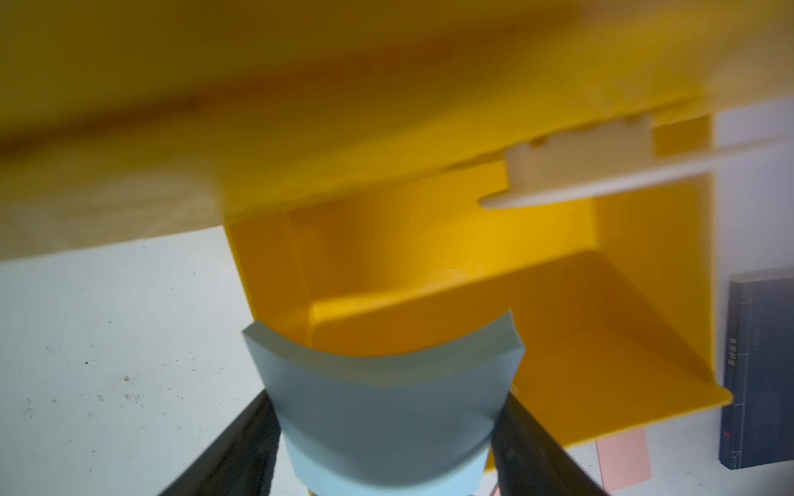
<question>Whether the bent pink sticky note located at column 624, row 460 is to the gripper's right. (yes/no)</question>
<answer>Yes</answer>
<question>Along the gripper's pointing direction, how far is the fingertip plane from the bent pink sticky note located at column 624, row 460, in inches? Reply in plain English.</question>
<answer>In the gripper's forward direction, the gap from the tips to the bent pink sticky note located at column 624, row 460 measures 3.9 in.</answer>
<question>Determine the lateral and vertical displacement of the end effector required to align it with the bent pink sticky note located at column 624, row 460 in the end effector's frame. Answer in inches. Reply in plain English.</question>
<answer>Aligning the claw with the bent pink sticky note located at column 624, row 460 in the tool frame takes 9.4 in right and 8.9 in down.</answer>
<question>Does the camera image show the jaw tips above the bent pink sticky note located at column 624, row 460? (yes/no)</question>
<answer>Yes.</answer>
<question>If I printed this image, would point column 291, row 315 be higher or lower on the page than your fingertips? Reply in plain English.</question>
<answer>Point column 291, row 315 is higher in the image.</answer>
